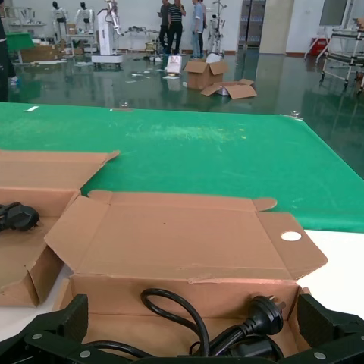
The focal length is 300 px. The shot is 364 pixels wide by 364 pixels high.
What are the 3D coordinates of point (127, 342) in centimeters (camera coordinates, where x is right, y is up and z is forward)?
(-5.5, -16.2, 29.5)

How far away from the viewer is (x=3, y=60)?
2.617 metres

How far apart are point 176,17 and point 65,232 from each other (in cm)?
586.5

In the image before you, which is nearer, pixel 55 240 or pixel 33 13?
pixel 55 240

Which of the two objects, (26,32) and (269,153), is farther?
(26,32)

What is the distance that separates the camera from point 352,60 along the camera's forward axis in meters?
3.834

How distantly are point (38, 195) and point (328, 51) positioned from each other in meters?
5.074

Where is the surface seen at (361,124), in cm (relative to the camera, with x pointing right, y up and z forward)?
(175.5, 56.1, 292.6)

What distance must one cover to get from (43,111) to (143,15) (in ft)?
19.560

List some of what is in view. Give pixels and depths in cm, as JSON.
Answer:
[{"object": "moulded black plug", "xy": [264, 314], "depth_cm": 28.9}]

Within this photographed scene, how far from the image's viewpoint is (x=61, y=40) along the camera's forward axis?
6061 millimetres

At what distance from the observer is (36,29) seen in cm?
608.8

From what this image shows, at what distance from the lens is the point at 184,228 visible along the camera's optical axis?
405 mm

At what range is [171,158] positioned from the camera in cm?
64.8

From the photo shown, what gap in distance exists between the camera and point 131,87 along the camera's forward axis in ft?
13.451

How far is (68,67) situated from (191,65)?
2.705m

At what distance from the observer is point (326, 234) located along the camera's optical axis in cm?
46.0

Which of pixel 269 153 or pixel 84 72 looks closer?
pixel 269 153
